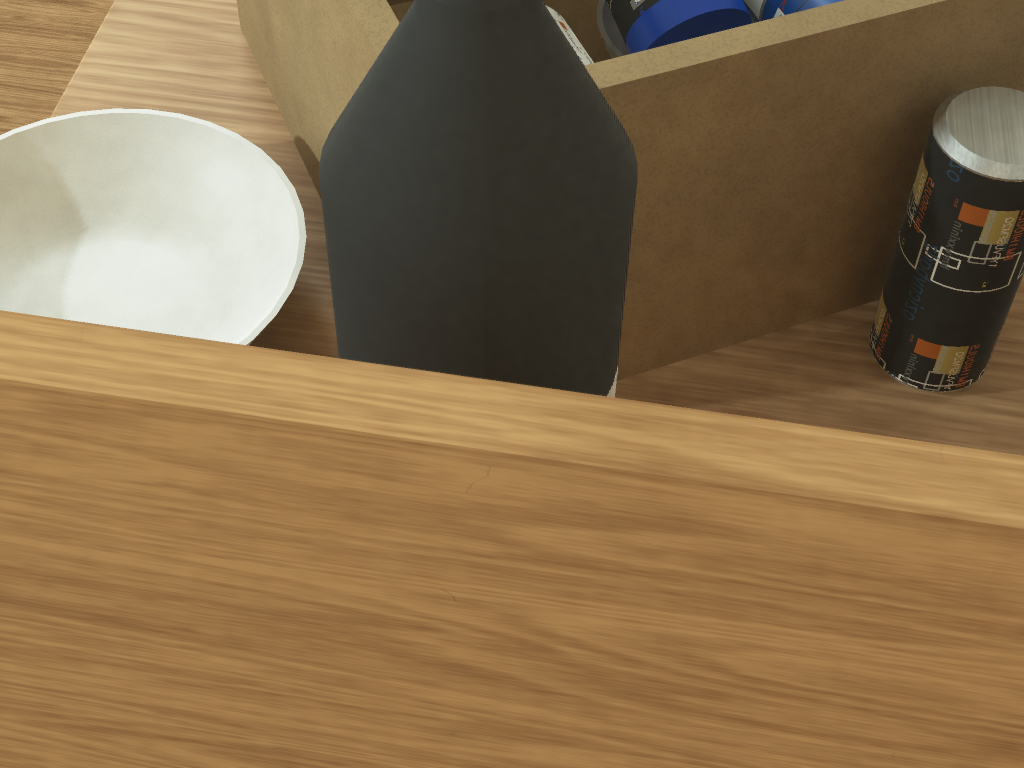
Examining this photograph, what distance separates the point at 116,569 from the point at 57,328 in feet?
0.259

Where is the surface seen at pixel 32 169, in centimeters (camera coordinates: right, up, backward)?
(-22.5, 10.1, -72.2)

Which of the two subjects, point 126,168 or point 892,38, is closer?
point 892,38

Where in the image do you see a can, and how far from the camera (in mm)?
[956, 246], 606 mm

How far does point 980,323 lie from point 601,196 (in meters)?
0.291

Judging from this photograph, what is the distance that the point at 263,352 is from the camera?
0.358m

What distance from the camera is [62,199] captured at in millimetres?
726

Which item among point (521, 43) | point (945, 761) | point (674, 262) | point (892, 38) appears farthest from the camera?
point (674, 262)

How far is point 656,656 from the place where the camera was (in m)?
0.396

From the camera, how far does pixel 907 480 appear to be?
1.106ft

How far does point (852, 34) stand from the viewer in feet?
1.876

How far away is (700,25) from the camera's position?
705 mm

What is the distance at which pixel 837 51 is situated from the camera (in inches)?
22.65

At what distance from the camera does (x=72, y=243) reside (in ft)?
2.363

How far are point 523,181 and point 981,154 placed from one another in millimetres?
259

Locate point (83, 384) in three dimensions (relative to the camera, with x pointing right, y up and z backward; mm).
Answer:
(-98, 0, -351)

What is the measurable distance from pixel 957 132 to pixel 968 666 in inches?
10.74

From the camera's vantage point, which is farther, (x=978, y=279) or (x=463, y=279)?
(x=978, y=279)
